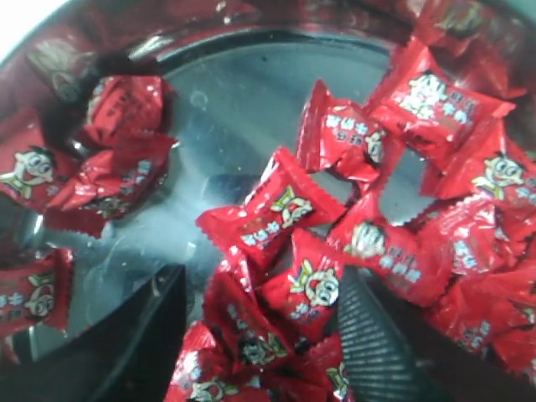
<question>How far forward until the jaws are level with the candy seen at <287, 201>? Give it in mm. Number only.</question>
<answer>16</answer>
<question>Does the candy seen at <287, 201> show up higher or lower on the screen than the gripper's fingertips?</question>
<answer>higher</answer>
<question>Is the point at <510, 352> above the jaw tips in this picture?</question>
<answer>no</answer>
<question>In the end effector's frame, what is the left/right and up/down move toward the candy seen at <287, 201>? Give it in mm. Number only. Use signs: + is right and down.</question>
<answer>[7, -22]</answer>
